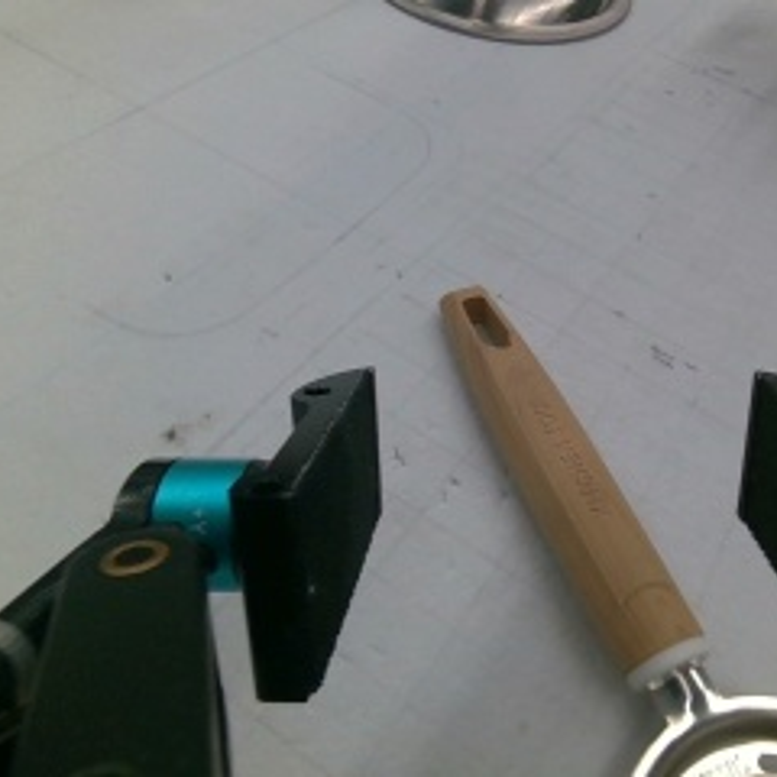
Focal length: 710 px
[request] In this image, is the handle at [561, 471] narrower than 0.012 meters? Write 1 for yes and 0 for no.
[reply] 0
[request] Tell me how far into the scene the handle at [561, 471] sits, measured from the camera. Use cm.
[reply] 17.5
